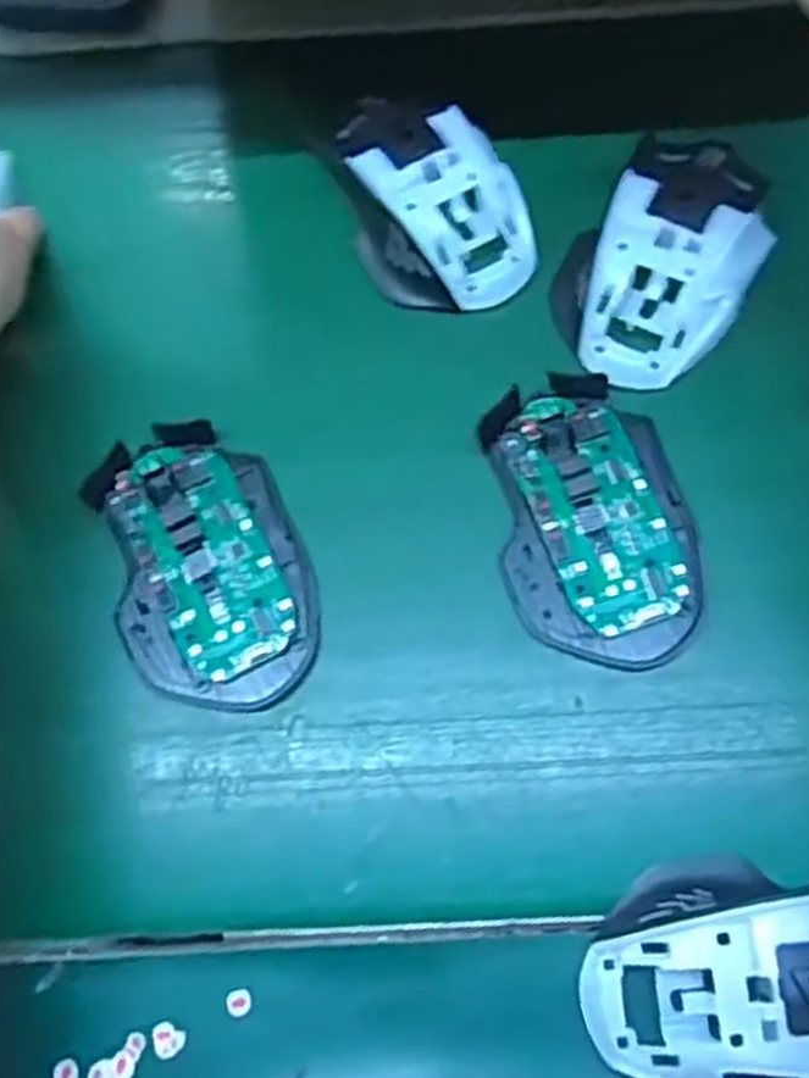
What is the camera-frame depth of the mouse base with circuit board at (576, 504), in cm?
37.4
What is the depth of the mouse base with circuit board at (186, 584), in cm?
37.3
